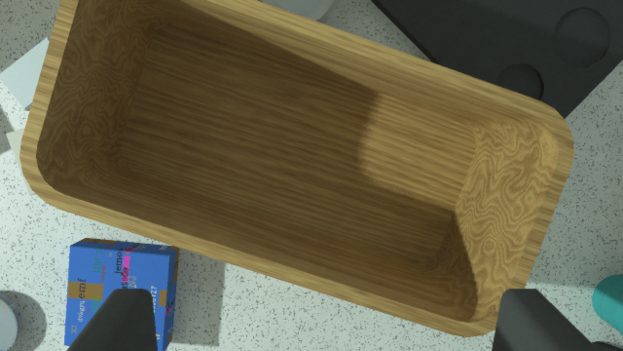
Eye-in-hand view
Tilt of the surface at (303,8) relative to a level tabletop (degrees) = 0
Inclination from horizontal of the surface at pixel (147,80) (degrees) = 0
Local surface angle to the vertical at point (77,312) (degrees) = 90
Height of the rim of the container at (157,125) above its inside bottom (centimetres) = 11.5
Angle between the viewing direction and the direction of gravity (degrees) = 6
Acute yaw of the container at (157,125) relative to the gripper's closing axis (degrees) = 18
